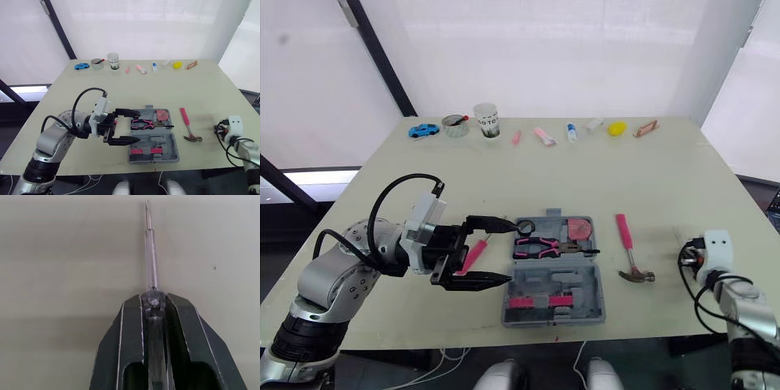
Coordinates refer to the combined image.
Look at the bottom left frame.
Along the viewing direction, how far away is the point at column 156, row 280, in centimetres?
11.2
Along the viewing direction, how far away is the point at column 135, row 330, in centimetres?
6.7
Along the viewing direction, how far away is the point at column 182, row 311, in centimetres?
7.4
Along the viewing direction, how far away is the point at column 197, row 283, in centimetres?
11.3
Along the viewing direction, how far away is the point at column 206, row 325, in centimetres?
6.9
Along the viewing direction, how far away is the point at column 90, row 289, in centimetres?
11.1
